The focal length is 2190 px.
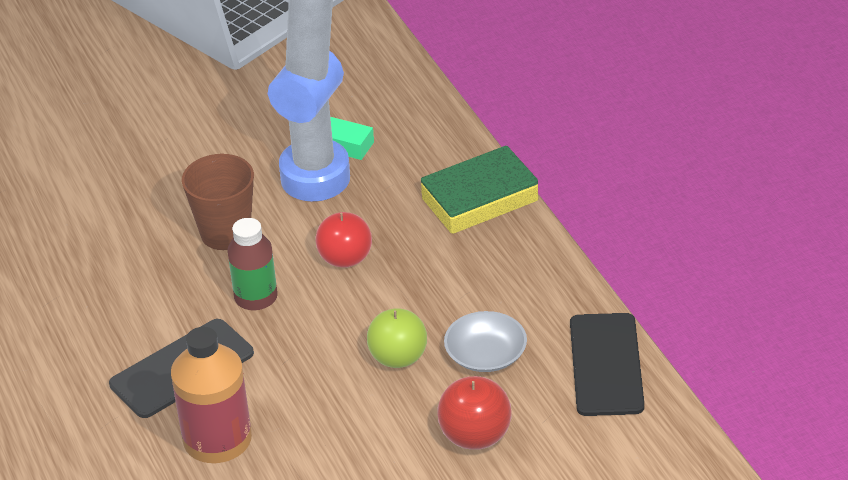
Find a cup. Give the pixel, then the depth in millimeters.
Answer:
[219,196], 2437 millimeters

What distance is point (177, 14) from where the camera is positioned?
2.660m

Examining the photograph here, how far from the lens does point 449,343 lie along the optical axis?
7.449 feet

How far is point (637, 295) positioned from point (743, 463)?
1.100 m

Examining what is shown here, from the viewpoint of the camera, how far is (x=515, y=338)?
2.279 m

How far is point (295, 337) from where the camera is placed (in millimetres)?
2310

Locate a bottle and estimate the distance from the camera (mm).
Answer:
(211, 399), 2122 mm

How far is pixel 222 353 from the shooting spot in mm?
2126

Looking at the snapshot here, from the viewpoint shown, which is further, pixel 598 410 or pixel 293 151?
pixel 293 151

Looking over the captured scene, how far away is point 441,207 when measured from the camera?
241.7cm

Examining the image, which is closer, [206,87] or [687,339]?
[206,87]

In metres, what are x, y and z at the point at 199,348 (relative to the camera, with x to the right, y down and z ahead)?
(-0.216, 0.104, 2.102)

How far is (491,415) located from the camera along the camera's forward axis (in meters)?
2.139

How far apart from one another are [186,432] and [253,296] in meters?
0.214

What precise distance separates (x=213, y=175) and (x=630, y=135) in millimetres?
1237

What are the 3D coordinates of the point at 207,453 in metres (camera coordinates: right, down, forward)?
(-0.215, 0.212, 2.174)

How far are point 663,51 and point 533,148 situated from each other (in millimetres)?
332

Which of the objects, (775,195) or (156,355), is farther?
(775,195)

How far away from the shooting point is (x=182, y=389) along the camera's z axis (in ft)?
6.963
